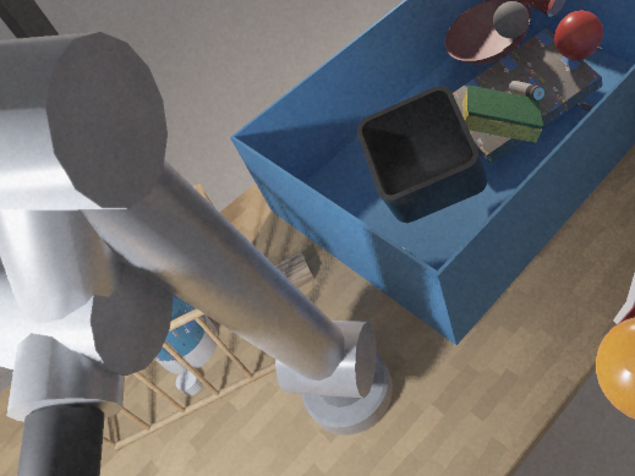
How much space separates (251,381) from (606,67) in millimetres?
775

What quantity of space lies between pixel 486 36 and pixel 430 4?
0.376 feet

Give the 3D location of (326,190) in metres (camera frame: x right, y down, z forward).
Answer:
(0.016, -0.079, 1.033)

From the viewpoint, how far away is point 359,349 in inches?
27.10

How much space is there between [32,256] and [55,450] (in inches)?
4.70

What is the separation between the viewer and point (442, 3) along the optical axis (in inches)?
41.85

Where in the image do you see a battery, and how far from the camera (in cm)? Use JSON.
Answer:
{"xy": [526, 89], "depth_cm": 89.8}

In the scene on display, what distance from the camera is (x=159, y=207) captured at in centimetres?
37.9

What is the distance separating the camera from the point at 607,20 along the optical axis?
0.982 m

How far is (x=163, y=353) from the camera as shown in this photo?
0.857 m

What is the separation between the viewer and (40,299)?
395 mm

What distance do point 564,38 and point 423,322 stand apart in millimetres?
475

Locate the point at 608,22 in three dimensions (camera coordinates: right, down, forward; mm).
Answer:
(489, -363, 983)

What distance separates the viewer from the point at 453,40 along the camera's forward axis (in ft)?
3.483

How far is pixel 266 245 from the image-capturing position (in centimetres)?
100.3

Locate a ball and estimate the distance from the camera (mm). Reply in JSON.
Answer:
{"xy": [510, 20], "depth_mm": 923}

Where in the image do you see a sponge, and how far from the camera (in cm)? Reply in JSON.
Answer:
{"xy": [502, 114], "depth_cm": 86.0}
